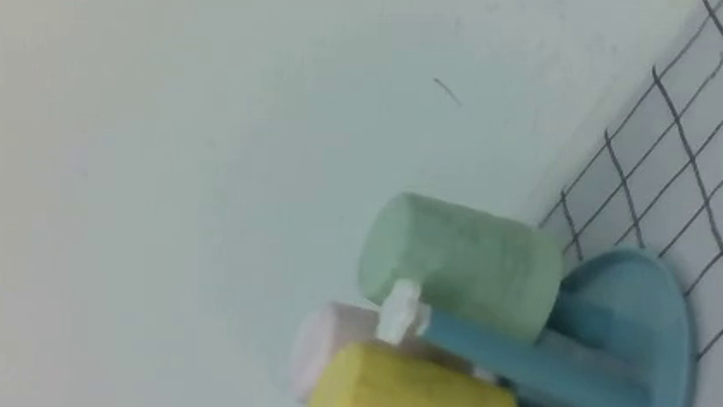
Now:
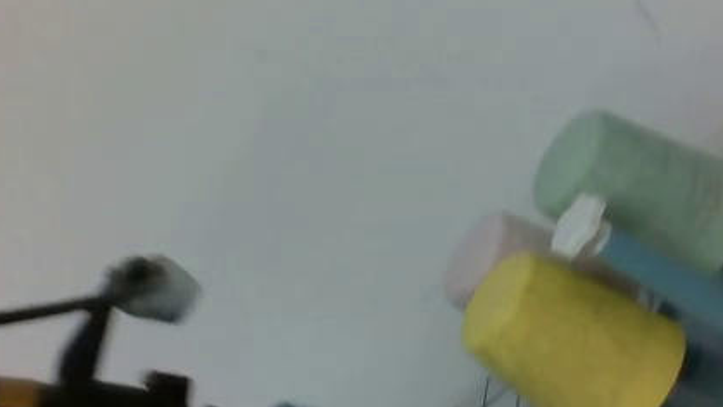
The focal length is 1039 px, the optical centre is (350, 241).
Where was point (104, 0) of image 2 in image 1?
out of view
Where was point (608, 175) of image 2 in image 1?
[423, 256]
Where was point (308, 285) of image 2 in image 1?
[161, 391]
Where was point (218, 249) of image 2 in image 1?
[62, 368]
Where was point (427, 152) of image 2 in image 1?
[259, 244]
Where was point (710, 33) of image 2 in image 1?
[507, 101]
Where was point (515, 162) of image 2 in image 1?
[347, 243]
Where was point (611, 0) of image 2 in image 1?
[411, 81]
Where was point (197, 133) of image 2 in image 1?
[22, 255]
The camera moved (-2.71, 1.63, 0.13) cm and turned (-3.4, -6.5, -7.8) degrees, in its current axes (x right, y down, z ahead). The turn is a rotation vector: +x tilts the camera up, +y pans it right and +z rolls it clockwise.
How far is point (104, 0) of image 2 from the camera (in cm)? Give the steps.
Match in image 1: out of view, so can't triangulate
Depth by eye ≈ 60.1 cm
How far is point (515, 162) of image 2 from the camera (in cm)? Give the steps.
Match in image 1: (347, 243)
Lens distortion: small
Corrected for the turn = (347, 243) rotated by (3.4, 6.5, 7.8) degrees = (469, 189)
Disparity in x = 469 - 515 = -46 px
Pixels from centre = 469 - 350 = 119 px
Depth = (focal length * move right - pixels from centre * move ahead) / disparity = (1039 * (-2.71) - 119 * 0.13) / (-46) = (-2815.69 - 15.47) / (-46) = -2831.16 / (-46) = 61.5 cm
